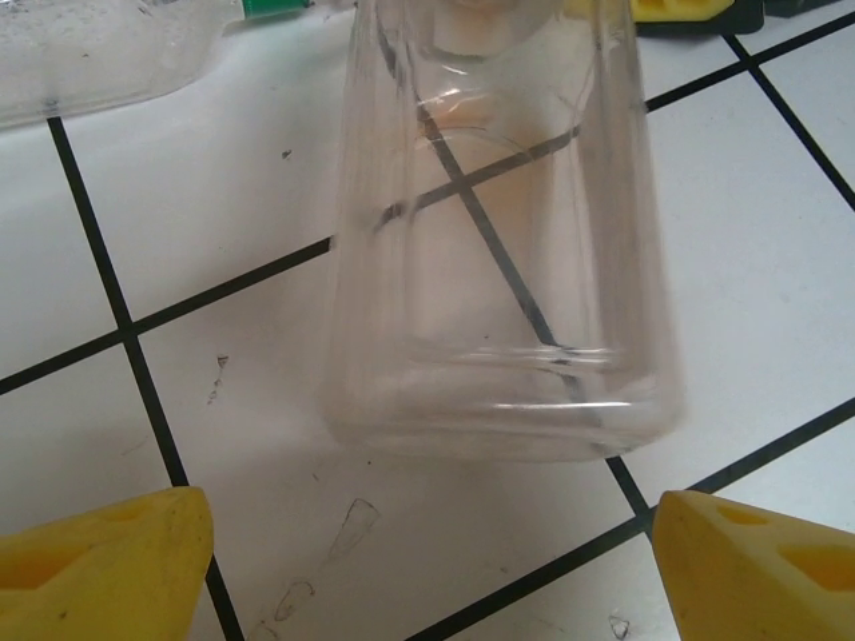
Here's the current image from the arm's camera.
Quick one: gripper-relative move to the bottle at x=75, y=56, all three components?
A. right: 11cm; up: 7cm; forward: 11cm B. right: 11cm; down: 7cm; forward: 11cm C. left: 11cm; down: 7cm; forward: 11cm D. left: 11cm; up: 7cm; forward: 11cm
D
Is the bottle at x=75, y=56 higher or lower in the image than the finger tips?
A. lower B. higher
B
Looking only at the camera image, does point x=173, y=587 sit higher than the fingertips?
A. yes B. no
B
